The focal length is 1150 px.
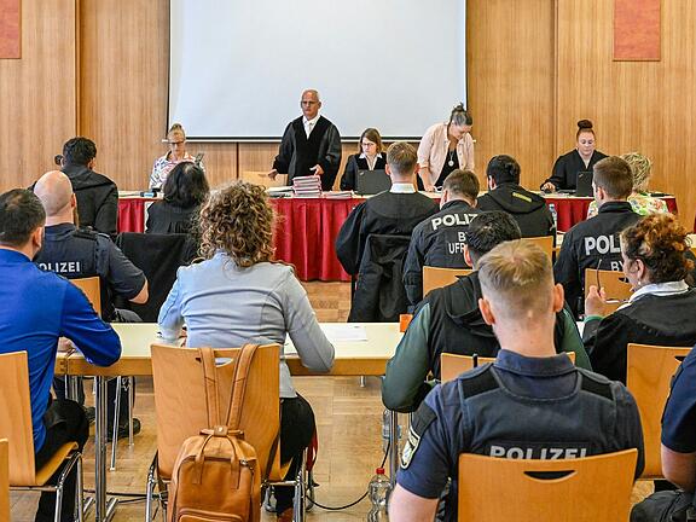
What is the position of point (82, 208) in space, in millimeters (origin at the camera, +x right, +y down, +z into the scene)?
(-1745, -346, 7533)

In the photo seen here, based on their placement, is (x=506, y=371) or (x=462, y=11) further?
(x=462, y=11)

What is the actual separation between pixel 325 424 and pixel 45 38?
22.4 ft

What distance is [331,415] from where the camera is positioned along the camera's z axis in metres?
6.02

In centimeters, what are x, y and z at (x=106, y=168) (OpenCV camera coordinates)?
(-244, -94, 1158)

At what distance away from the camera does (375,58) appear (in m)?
11.3

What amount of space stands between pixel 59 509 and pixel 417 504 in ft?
5.26

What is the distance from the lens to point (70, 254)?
4.95 meters

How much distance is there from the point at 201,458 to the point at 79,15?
29.8 ft

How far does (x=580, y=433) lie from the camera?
2334 millimetres

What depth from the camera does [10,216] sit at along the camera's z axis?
11.9 ft

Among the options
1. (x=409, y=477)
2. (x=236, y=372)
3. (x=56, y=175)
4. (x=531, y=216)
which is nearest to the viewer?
(x=409, y=477)

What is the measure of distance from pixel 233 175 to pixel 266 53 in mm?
1250

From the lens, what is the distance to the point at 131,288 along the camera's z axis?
4929mm

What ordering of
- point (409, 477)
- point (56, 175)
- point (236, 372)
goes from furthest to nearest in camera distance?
point (56, 175) > point (236, 372) > point (409, 477)

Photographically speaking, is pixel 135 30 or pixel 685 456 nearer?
pixel 685 456

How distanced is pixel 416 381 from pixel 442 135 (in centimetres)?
655

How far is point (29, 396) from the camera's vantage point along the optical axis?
3407 millimetres

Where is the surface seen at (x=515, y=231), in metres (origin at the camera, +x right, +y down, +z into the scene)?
(0.53, -0.09, 3.65)

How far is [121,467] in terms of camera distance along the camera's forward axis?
16.9 ft

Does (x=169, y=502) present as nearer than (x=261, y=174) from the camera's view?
Yes

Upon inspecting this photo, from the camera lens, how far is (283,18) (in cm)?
1126

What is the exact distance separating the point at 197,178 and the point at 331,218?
3.08 m
